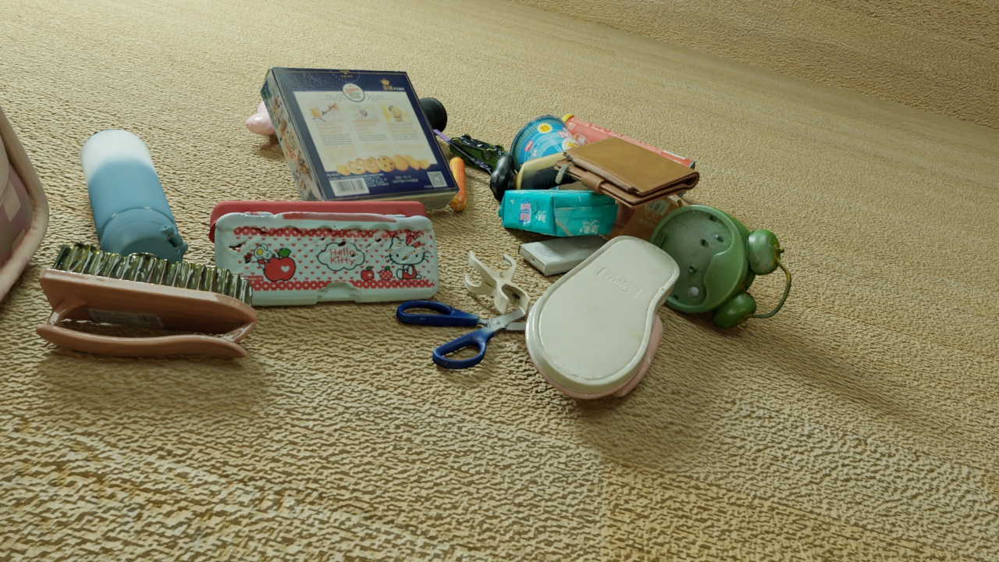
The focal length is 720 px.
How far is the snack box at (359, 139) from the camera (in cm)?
83.0
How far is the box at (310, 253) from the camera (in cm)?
67.6
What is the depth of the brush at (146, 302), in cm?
53.4
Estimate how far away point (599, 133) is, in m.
1.074
